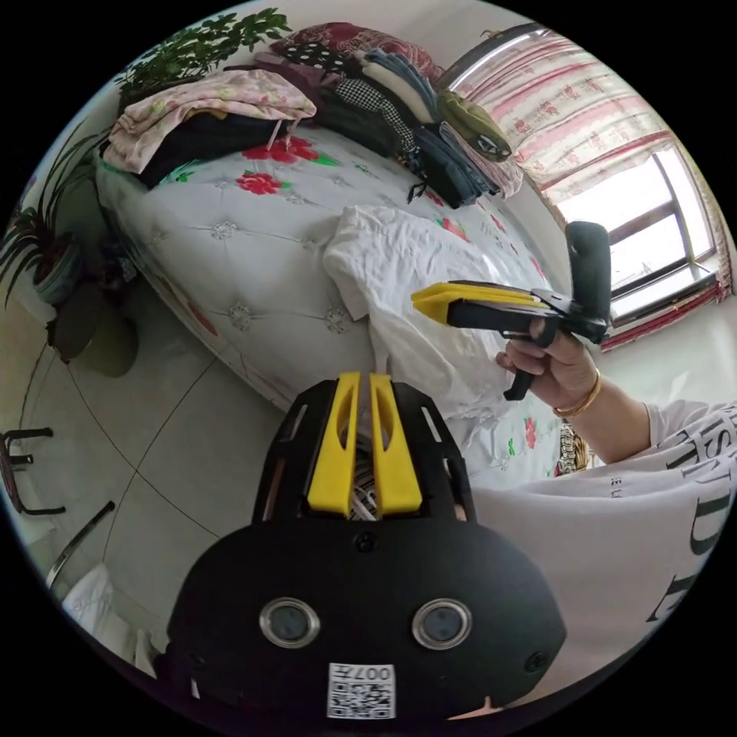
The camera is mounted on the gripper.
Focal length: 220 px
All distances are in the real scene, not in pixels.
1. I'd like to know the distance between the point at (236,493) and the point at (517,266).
1780mm
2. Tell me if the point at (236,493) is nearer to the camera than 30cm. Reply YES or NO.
NO
